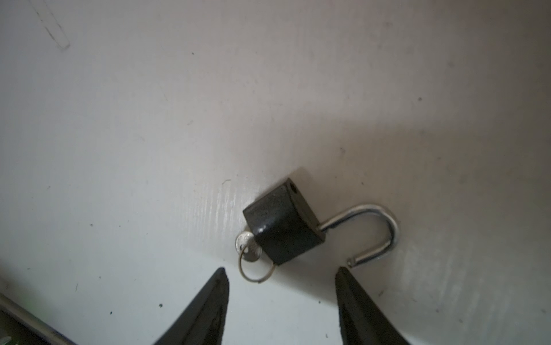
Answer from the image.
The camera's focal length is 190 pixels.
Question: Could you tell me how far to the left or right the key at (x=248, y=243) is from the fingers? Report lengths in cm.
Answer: 1.8 centimeters left

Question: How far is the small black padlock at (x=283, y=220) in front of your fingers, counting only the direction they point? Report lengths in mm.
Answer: around 6 millimeters

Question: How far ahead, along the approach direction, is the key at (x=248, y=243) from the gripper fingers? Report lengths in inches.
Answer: around 0.7 inches

